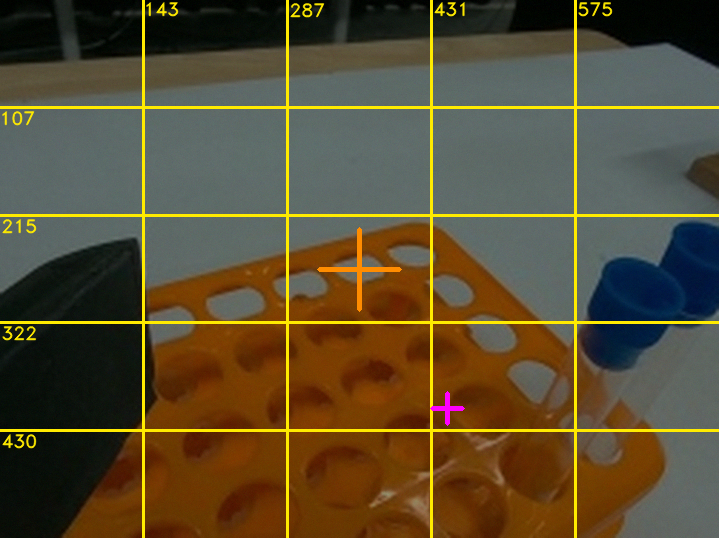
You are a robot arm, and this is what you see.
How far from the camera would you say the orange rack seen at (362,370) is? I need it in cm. 19 centimeters
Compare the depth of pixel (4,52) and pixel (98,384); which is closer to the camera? pixel (98,384)
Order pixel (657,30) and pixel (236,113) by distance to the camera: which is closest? pixel (236,113)
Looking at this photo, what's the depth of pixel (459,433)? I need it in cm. 17 centimeters
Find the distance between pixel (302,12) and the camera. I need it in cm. 226 centimeters
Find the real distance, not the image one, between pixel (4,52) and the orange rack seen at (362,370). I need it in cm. 195 centimeters
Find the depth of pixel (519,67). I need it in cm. 52 centimeters
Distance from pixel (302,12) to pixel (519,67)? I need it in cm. 193 centimeters
